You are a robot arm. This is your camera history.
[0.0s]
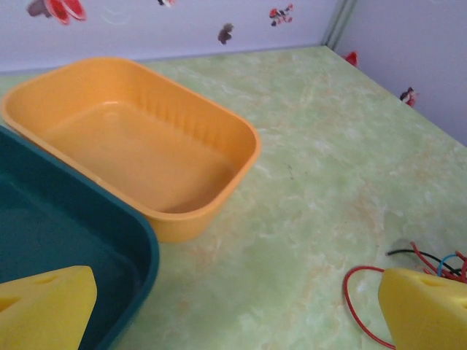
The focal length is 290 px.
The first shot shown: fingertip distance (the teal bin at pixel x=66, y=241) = 22.1 cm
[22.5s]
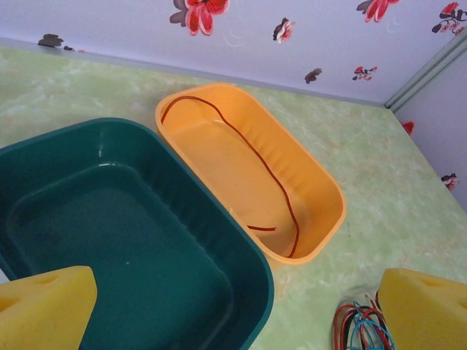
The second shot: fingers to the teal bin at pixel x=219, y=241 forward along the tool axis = 15.4 cm
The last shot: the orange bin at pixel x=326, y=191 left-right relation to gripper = right
